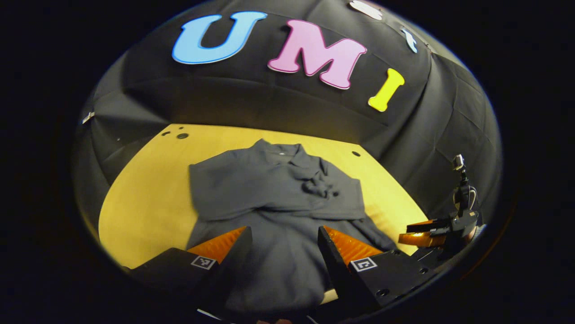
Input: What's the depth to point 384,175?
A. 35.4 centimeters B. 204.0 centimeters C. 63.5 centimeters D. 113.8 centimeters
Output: C. 63.5 centimeters
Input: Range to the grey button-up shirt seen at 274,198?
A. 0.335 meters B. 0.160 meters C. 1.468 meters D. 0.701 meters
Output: A. 0.335 meters
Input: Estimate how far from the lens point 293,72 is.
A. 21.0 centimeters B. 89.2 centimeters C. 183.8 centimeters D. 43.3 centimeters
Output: D. 43.3 centimeters
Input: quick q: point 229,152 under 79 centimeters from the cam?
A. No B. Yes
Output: B. Yes
